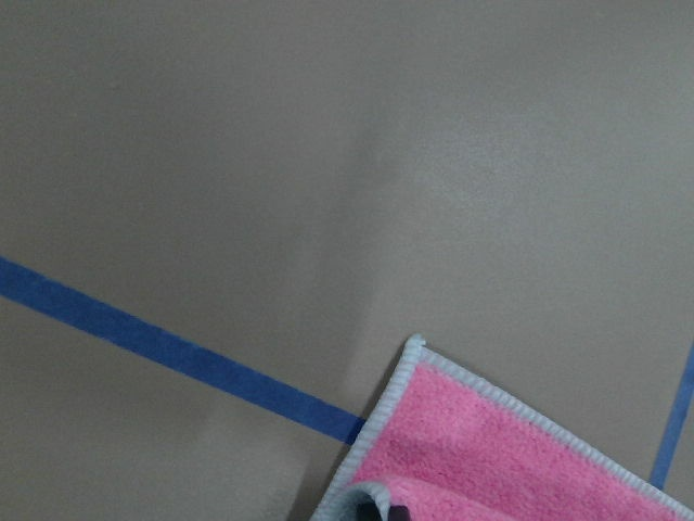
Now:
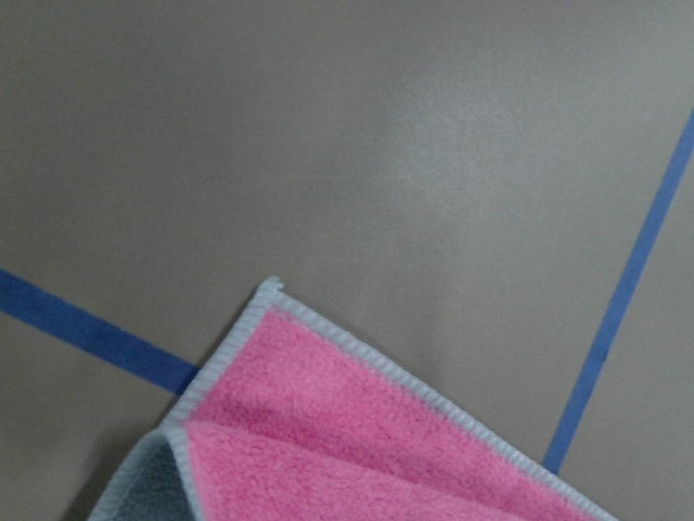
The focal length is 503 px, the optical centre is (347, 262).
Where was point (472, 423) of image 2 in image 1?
[589, 450]
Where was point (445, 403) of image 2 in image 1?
[565, 434]
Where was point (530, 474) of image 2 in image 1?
[641, 492]
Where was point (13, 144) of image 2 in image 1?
[207, 240]
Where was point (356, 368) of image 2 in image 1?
[491, 409]
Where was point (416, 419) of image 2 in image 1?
[543, 450]
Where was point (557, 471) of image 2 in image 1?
[663, 486]
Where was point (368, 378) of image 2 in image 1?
[502, 417]
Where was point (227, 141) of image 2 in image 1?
[372, 218]
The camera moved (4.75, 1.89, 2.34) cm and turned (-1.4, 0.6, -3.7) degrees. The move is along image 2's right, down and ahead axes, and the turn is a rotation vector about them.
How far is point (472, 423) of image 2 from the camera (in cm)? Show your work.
In image 1: (589, 450)
Lens distortion: small
Without the rotation = (589, 450) rotated by (1.4, -0.6, 3.7) degrees = (568, 450)
Disparity in x = 568 - 472 = 96 px
Pixels from centre = 568 - 347 = 221 px
Depth = (focal length × move right - pixels from centre × move ahead) / disparity = (503 × 4.75 - 221 × 2.34) / 96 = (2389.25 - 517.14) / 96 = 1872.11 / 96 = 19.5 cm
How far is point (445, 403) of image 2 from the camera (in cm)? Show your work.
In image 1: (565, 434)
Lens distortion: small
Without the rotation = (565, 434) rotated by (1.4, -0.6, 3.7) degrees = (546, 433)
Disparity in x = 546 - 445 = 101 px
Pixels from centre = 546 - 347 = 199 px
Depth = (focal length × move right - pixels from centre × move ahead) / disparity = (503 × 4.75 - 199 × 2.34) / 101 = (2389.25 - 465.66) / 101 = 1923.59 / 101 = 19.0 cm
